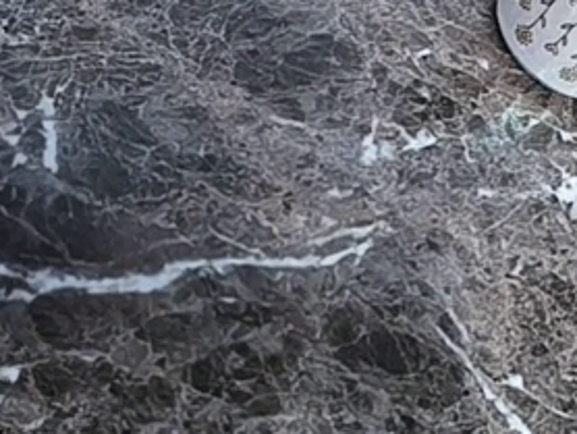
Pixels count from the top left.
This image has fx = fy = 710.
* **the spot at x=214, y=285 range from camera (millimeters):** 294
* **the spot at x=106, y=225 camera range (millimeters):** 292
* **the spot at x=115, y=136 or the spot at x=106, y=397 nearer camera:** spot at x=106, y=397
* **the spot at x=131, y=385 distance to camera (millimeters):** 269
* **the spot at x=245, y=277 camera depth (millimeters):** 298
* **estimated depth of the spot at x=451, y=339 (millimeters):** 312
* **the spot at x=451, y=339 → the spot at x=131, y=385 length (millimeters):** 142
